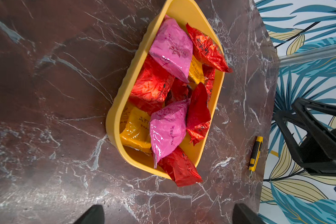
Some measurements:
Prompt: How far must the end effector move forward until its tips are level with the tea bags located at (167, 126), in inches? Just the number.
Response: 4.1

